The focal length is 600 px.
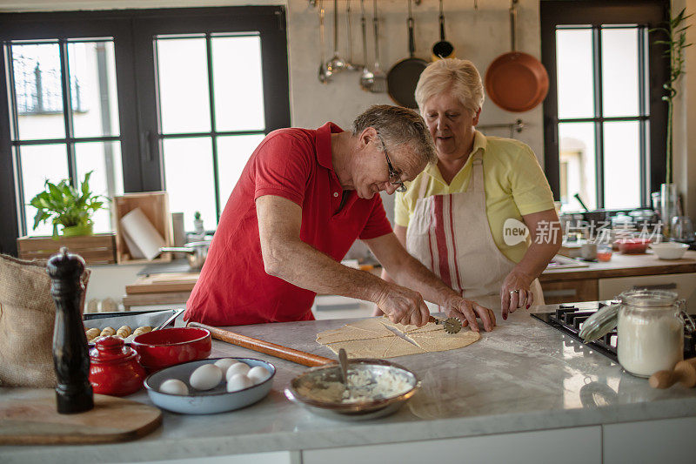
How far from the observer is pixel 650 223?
3.71 meters

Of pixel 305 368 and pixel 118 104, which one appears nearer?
pixel 305 368

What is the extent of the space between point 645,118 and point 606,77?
0.37 metres

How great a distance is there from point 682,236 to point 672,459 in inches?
109

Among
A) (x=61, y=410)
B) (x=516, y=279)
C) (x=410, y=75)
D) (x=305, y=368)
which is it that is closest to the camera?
(x=61, y=410)

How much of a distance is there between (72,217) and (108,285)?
17.1 inches

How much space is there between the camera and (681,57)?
371 centimetres

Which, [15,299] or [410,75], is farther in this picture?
[410,75]

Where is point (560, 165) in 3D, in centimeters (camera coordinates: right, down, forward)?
(136, -42, 382)

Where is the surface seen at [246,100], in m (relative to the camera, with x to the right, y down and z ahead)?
(-0.62, -0.81, 3.67)

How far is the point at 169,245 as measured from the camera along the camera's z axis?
3539mm

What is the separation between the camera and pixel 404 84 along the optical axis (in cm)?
349

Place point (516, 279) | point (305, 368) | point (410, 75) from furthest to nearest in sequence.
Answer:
point (410, 75), point (516, 279), point (305, 368)

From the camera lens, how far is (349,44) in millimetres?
3502

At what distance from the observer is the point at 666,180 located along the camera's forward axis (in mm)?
3807

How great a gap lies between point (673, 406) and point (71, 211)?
3197 millimetres

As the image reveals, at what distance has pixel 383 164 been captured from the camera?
1611mm

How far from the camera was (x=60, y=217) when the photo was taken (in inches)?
133

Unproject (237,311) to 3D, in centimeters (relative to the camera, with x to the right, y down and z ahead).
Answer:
(-32, 23, 173)

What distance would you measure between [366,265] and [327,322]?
4.58 feet

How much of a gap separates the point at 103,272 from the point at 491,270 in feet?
7.65

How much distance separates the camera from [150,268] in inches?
130

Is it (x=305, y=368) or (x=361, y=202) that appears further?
(x=361, y=202)
